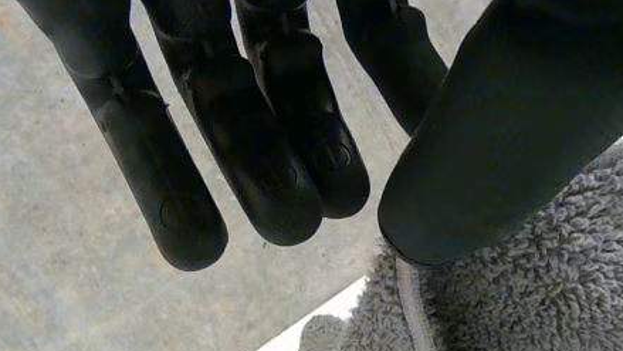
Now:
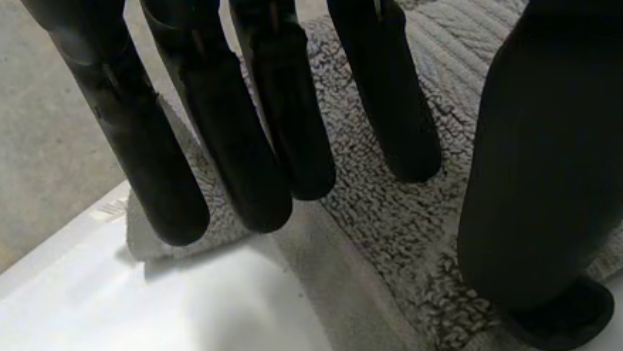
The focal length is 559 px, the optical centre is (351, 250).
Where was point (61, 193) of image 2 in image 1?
out of view
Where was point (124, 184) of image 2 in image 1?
out of view
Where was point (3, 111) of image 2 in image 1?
[125, 319]
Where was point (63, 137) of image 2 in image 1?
[170, 340]
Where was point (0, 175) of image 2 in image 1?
out of view
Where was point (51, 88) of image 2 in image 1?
[166, 300]
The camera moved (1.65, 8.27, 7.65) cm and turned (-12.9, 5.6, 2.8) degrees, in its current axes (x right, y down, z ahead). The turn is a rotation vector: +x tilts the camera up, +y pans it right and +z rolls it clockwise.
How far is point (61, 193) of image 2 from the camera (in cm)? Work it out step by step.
Same point in image 1: out of view, so can't triangulate
Depth ≈ 55.7 cm
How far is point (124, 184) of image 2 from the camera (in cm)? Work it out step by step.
Same point in image 1: out of view, so can't triangulate
Depth ≈ 56.3 cm
